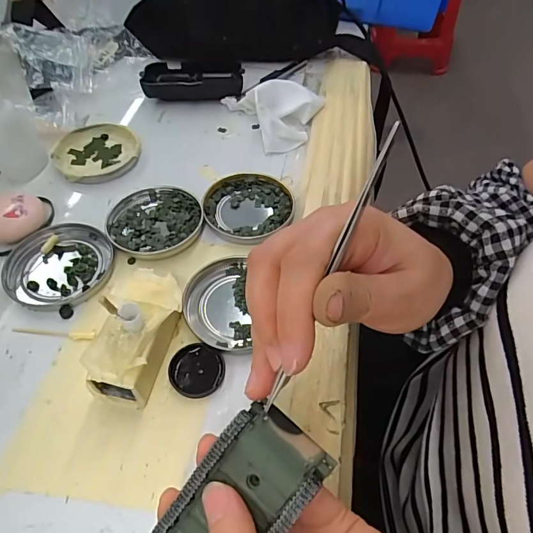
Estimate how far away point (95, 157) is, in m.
0.40
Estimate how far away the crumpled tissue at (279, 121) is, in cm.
43.8
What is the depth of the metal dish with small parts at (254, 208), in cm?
36.5
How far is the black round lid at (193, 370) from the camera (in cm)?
27.4
